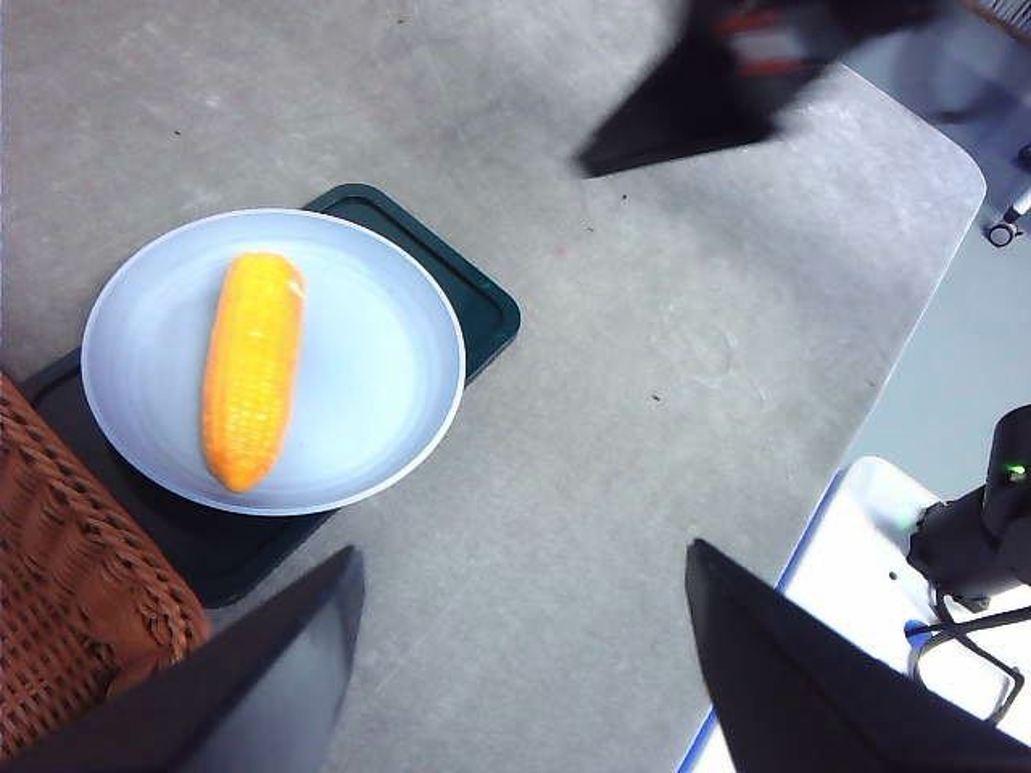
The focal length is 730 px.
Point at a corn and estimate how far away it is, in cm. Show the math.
Position in the image: (253, 366)
Edge pixels: (232, 490), (269, 251)
Size in pixels = √((269 − 232)² + (490 − 251)²) = 242 px
True size ≈ 13.9 cm
Distance = focal length × true size ÷ size in pixels = 730 × 13.9 ÷ 242 = 41.9 cm
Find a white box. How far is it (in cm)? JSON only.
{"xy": [904, 596], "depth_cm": 47.3}
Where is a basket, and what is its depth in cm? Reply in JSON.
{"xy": [66, 564], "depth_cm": 32.4}
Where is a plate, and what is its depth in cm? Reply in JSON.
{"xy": [377, 363], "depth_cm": 45.3}
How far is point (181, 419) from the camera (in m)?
0.40
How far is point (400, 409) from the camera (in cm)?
44.1
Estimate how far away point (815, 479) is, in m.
0.51
